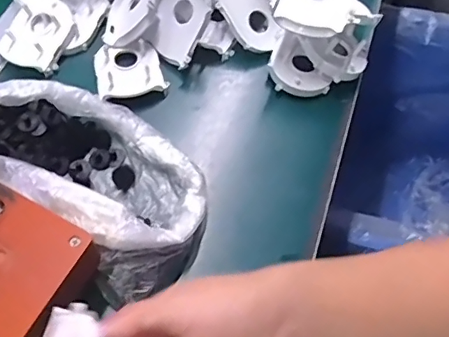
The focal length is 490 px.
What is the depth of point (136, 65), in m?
0.48
